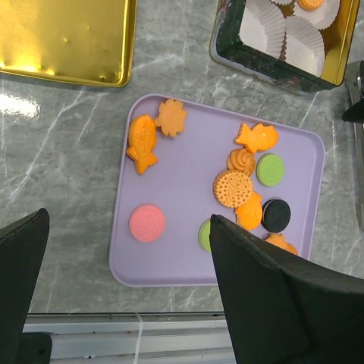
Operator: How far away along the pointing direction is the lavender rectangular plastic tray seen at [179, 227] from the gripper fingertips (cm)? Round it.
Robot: 11 cm along the approach axis.
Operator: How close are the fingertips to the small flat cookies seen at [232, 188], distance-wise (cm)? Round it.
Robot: approx 25 cm
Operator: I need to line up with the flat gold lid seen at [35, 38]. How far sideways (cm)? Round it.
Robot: 10 cm to the left, approximately.
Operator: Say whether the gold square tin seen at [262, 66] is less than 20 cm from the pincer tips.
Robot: no
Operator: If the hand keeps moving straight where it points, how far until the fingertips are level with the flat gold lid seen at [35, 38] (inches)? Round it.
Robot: Still 8 in.
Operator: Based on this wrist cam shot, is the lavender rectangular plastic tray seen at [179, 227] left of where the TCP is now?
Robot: no
